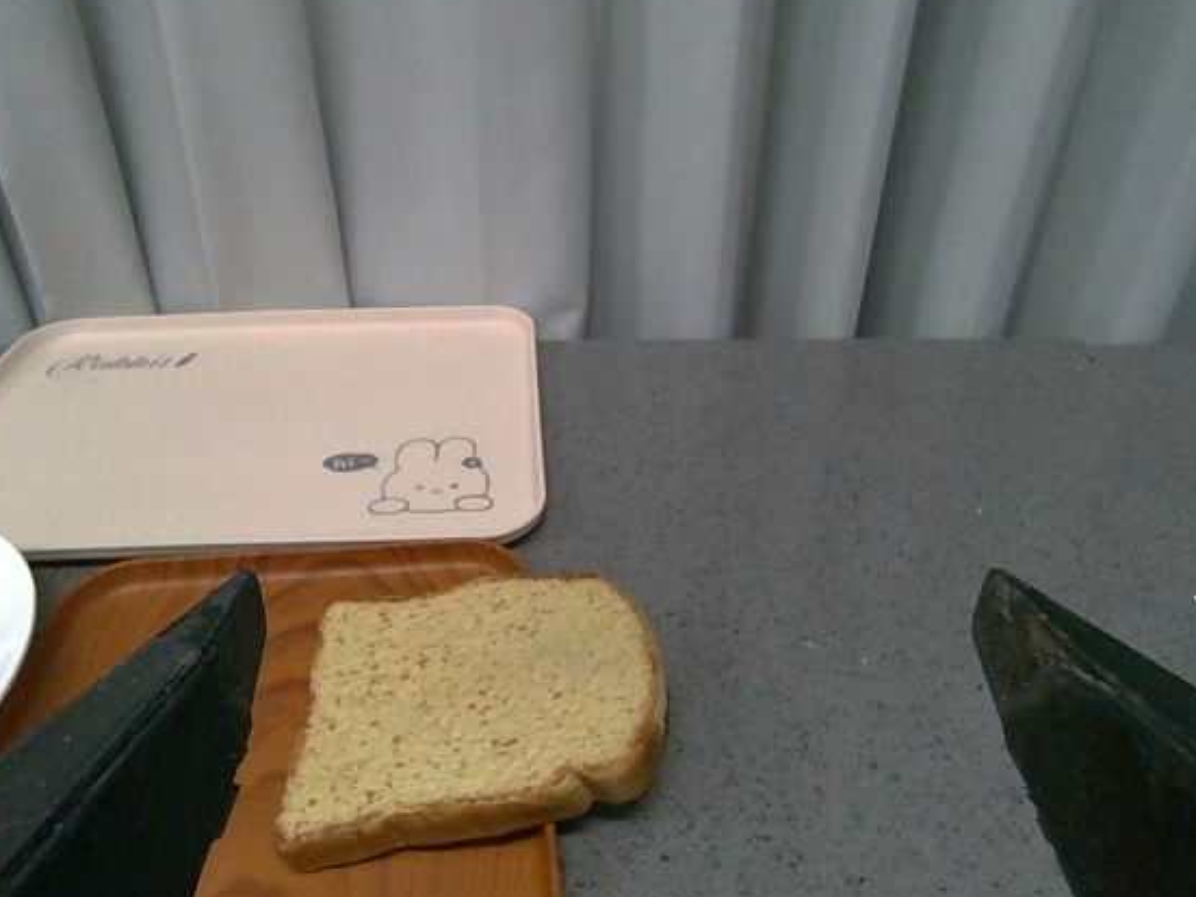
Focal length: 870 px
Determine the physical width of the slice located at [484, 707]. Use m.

I'd estimate 0.141 meters.

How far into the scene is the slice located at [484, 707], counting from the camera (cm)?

That's 32.8 centimeters.

